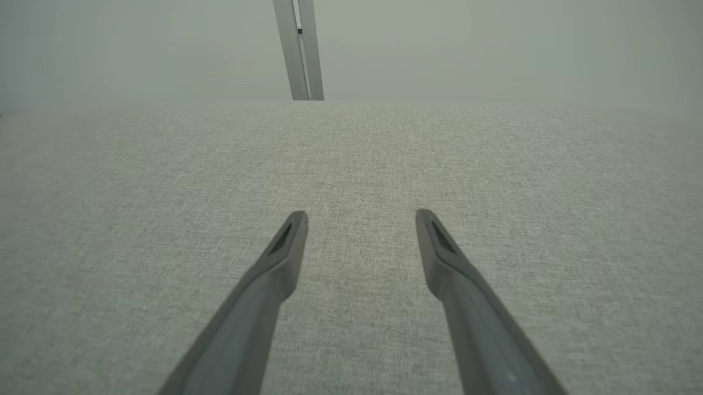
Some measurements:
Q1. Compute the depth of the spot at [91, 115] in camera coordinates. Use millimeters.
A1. 324 mm

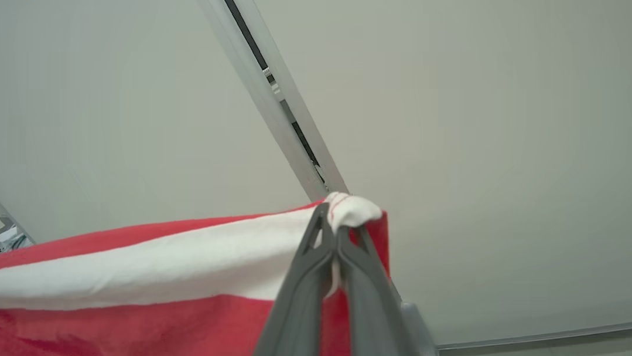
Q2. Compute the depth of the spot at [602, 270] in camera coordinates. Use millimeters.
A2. 462 mm

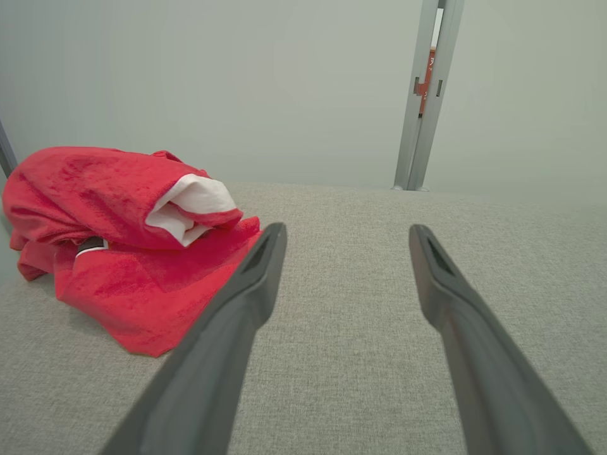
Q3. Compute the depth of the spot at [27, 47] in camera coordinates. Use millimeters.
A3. 670 mm

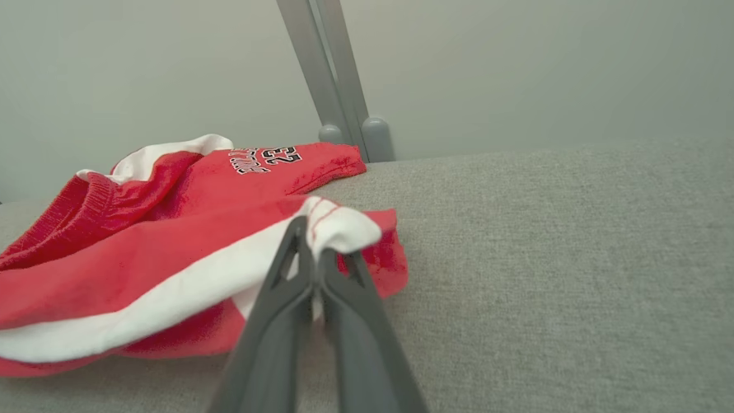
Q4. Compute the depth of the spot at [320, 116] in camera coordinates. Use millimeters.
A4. 578 mm

